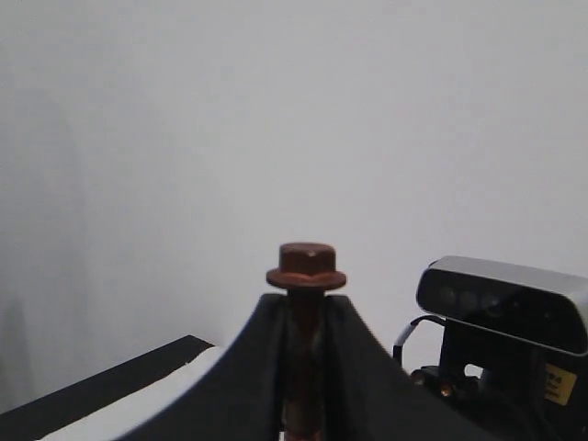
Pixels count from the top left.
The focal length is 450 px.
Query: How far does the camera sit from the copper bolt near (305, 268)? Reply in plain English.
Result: The camera is 4.5 inches from the copper bolt near (305, 268).
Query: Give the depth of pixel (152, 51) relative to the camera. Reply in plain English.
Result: Around 32.2 inches.
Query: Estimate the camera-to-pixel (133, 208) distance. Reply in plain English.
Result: It's about 35.2 inches away.
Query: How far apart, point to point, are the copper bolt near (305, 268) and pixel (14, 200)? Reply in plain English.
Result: Looks like 44.2 inches.
